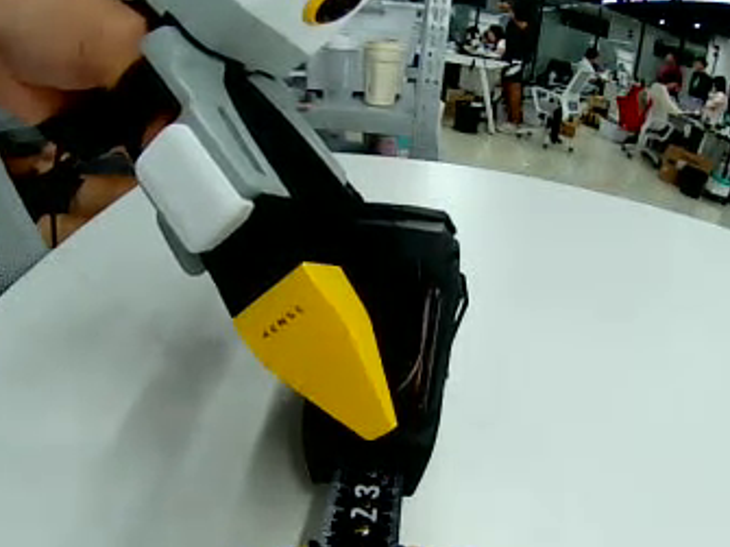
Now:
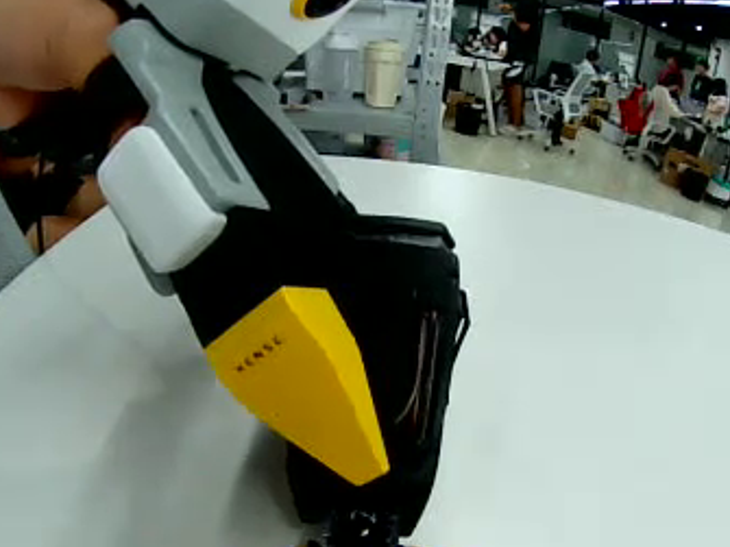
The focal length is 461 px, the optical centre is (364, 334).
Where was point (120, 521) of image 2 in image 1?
[140, 493]
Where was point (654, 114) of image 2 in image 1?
[653, 111]
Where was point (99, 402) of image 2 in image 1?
[116, 383]
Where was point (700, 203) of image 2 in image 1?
[699, 200]
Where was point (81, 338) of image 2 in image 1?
[97, 325]
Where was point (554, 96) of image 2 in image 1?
[553, 94]
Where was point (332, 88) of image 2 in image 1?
[332, 87]
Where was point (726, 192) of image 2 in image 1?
[725, 189]
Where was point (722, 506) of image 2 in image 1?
[715, 481]
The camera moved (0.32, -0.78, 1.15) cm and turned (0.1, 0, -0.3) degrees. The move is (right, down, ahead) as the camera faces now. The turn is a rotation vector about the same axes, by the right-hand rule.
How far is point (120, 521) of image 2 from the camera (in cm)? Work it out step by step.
Match in image 1: (140, 493)
Lens distortion: too large to triangulate
Depth by eye ≈ 14.0 cm
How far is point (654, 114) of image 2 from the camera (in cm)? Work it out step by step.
Match in image 1: (653, 111)
Lens distortion: too large to triangulate
Depth by eye ≈ 365.5 cm
